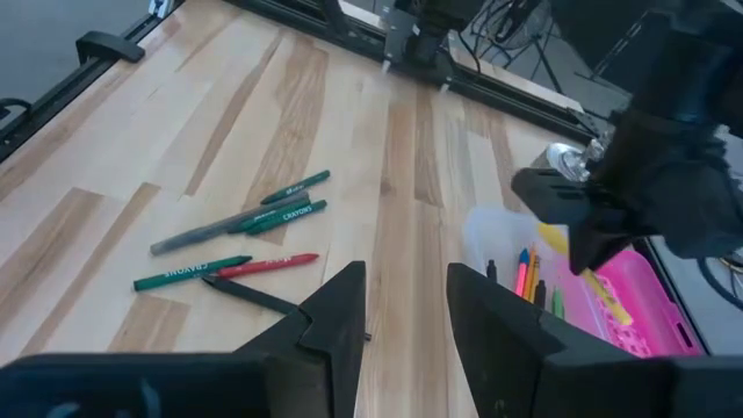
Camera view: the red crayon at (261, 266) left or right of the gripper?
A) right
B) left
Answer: B
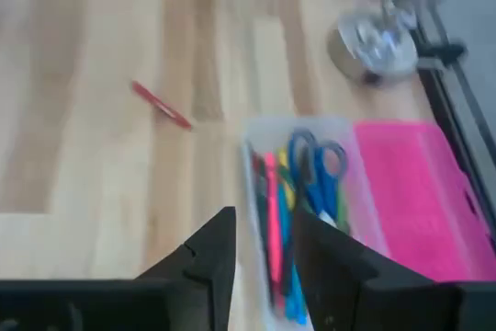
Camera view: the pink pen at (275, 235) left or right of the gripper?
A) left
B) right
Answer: B
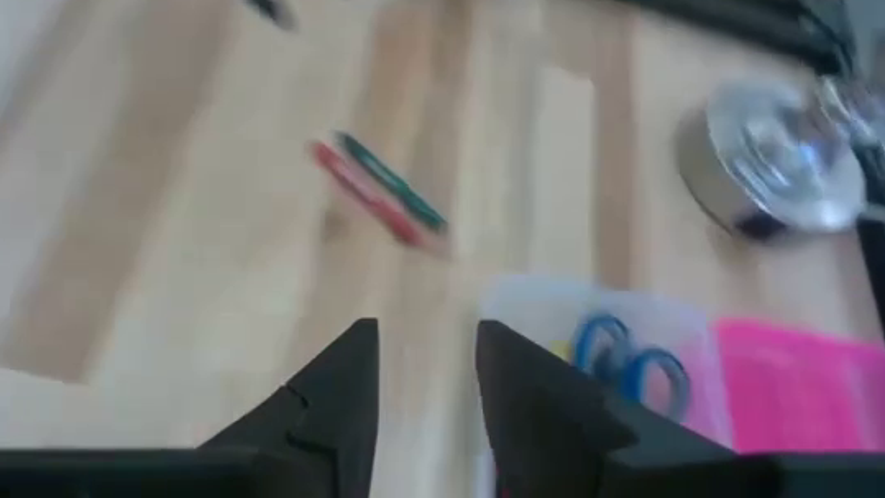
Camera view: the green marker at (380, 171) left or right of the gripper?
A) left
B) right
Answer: A
